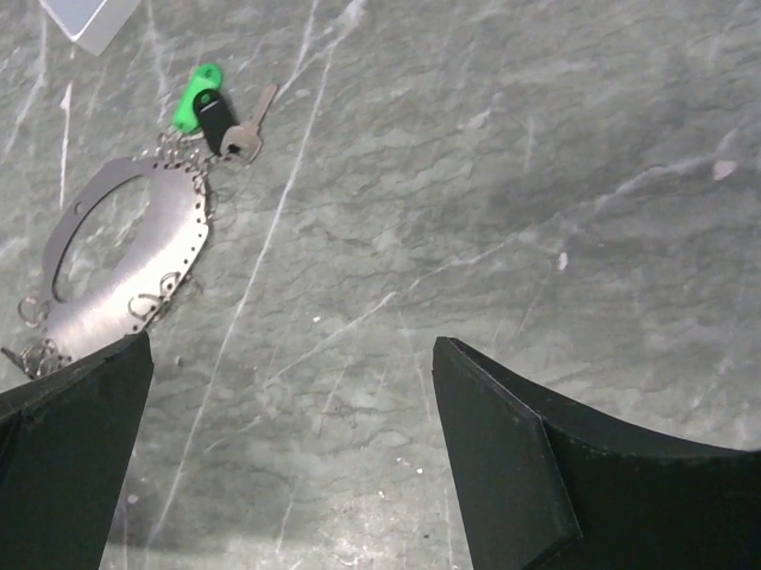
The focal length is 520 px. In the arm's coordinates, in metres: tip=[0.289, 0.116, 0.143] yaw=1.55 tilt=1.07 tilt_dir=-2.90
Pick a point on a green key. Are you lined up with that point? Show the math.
Green key: at (207, 77)
Where the gripper would land if lowered straight down: (411, 351)
Offset right in the picture: about -0.128 m
Offset up in the picture: about 0.177 m
Picture right, in the arm's axes = (cos(yaw), sin(yaw)) = (cos(1.55), sin(1.55)) = (0.021, 1.000)
Picture up, in the arm's axes = (-sin(yaw), cos(yaw)) = (-1.000, 0.021)
Move = offset right * picture right + offset up * picture up = -0.128 * (0.021, 1.000) + 0.177 * (-1.000, 0.021) = (-0.180, -0.124) m
New position = tip + move = (0.289, 0.116) + (-0.180, -0.124) = (0.109, -0.008) m
Distance to move = sqrt((-0.180)^2 + (-0.124)^2) = 0.219 m
Lined up (within 0.02 m)? 0.219 >= 0.02, so no
